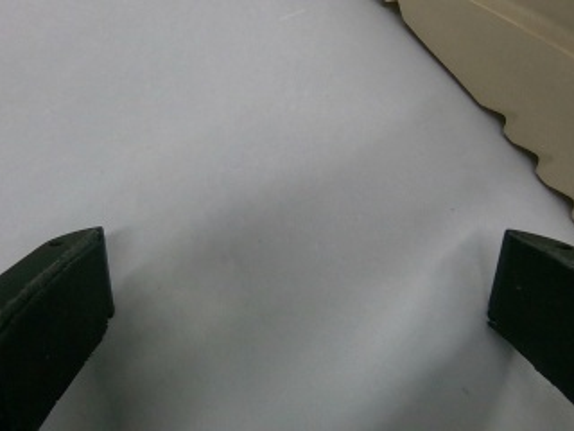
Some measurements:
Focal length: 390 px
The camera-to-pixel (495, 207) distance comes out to 147 mm.
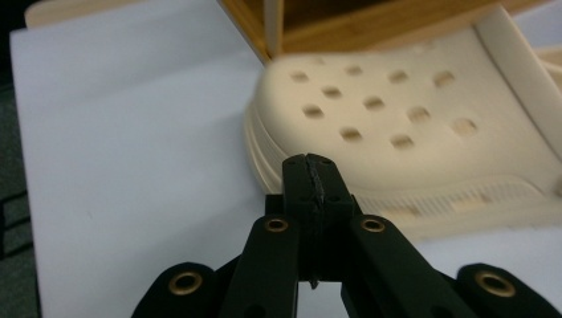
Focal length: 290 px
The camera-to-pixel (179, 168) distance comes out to 241 mm.
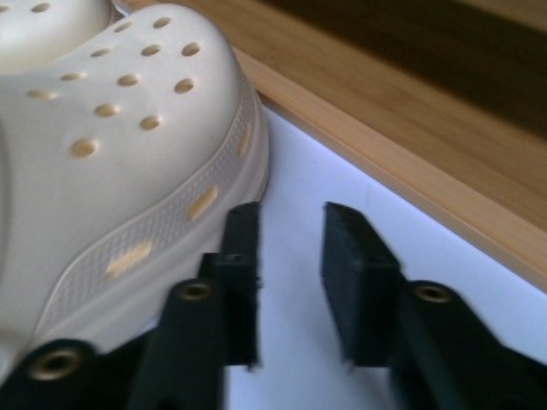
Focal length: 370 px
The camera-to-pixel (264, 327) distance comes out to 156 mm.
